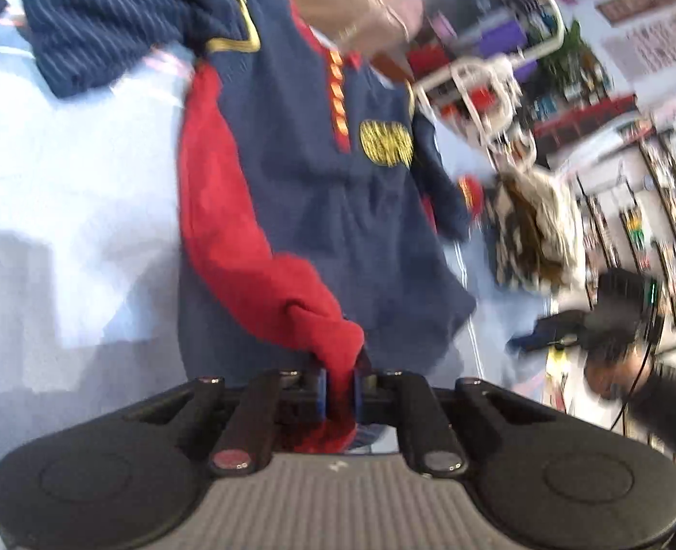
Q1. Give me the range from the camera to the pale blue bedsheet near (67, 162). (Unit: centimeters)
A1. 16.2

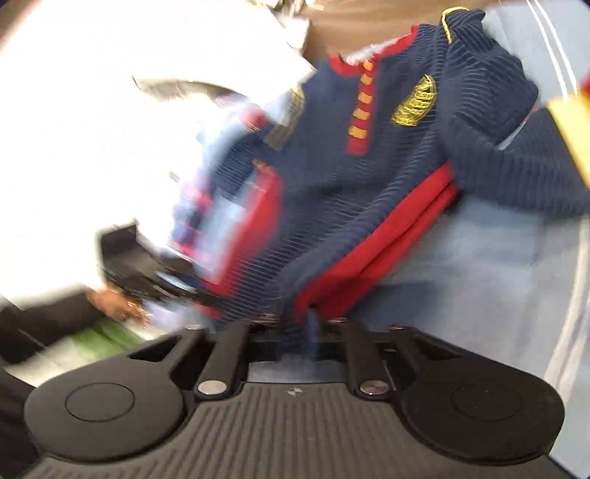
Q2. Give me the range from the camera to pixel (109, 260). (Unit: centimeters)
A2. 27.0

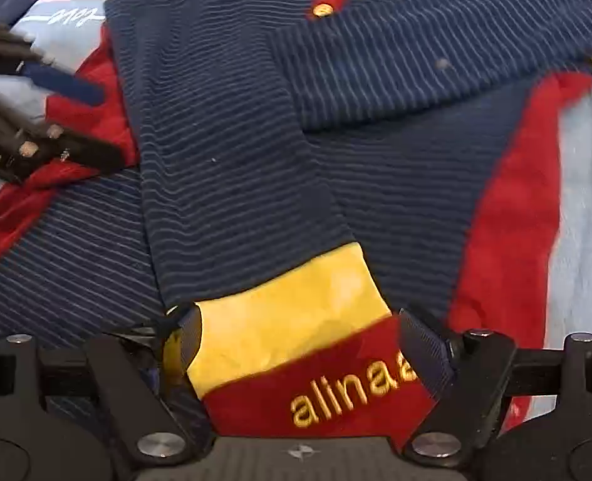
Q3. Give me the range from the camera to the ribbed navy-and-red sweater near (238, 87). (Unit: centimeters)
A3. 26.8

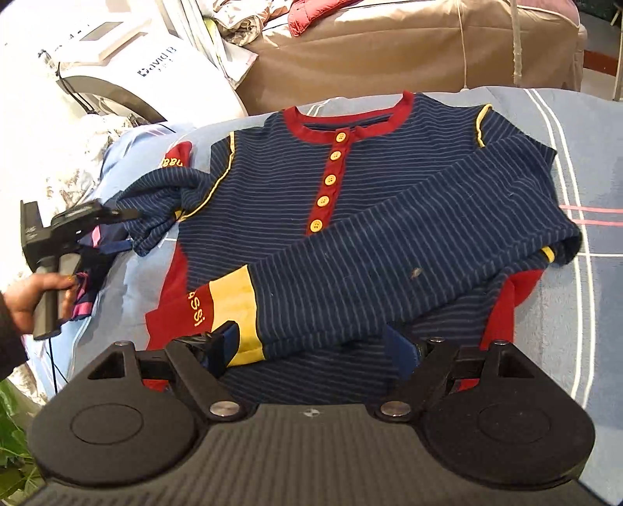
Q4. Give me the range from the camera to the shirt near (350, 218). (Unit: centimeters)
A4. 23.2

